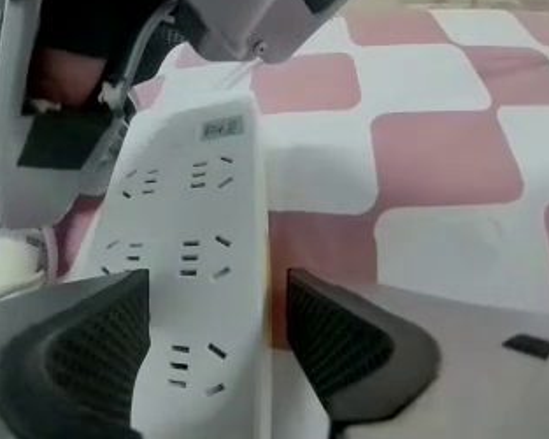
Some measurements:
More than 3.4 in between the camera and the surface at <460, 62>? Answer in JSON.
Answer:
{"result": true}
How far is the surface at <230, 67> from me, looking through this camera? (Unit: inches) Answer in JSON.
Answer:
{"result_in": 8.0}
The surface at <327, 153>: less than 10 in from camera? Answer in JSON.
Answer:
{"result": true}
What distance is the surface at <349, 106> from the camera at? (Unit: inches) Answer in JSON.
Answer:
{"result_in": 6.4}
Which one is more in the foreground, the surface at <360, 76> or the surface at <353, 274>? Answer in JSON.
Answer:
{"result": "surface at <353, 274>"}
